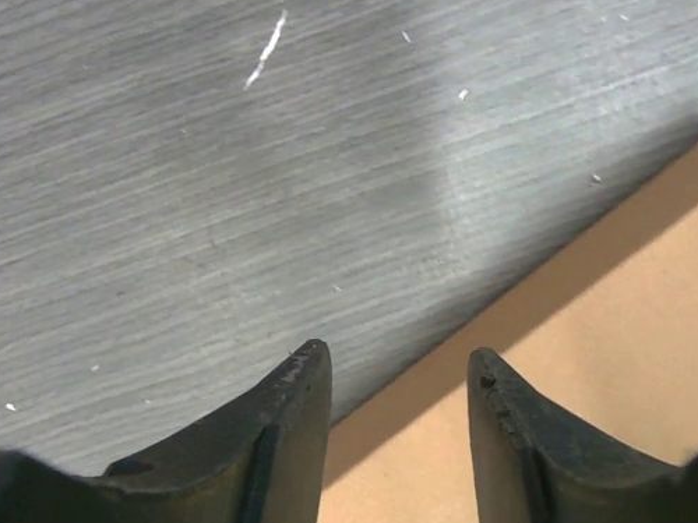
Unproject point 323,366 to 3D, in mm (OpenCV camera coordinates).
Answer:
(-5, 22, 127)

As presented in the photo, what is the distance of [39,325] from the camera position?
0.22 m

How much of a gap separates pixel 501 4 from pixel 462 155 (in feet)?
0.15

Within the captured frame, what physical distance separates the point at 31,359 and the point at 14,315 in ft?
0.06

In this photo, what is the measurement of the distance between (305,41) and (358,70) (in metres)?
0.02

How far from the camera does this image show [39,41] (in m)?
0.18

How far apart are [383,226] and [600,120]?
79 mm

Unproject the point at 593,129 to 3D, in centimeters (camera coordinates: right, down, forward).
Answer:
(8.0, -4.3, 19.2)

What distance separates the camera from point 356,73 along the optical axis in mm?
186

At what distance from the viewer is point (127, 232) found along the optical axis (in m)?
0.20

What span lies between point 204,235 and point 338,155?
0.05 metres

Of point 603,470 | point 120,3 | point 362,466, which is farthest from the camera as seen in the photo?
point 362,466

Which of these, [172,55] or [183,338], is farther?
[183,338]

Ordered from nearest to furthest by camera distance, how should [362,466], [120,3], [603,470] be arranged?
[603,470], [120,3], [362,466]

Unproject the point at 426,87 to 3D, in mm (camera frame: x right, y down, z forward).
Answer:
(24, -54, 187)

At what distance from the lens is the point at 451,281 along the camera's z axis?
212 millimetres

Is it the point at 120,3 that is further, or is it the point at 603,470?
the point at 120,3

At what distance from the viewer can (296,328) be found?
21.9 cm

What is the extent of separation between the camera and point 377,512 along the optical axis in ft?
0.69

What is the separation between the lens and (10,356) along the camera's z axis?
0.22 metres

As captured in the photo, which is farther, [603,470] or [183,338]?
[183,338]

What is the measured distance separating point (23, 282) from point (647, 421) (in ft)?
0.72

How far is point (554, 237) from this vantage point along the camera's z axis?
0.675 ft
